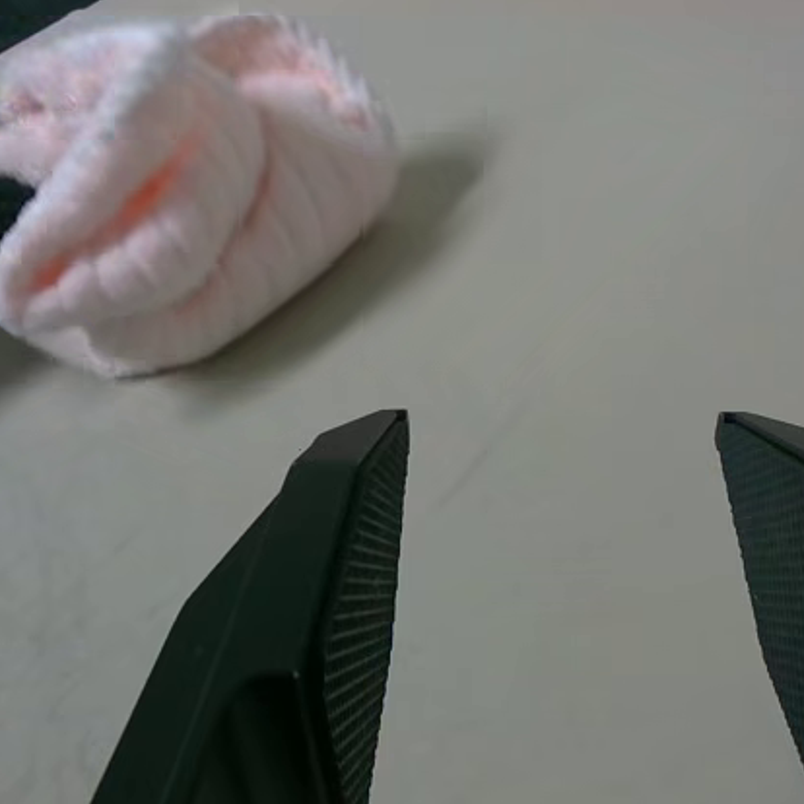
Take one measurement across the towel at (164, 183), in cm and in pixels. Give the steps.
Real size ≈ 14.9 cm
Edge pixels: (70, 363), (254, 15)
Apparent size = √((254 - 70)² + (363 - 15)²) = 394 px
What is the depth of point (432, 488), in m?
0.214
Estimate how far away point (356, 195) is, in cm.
28.9
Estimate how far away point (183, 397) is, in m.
0.266
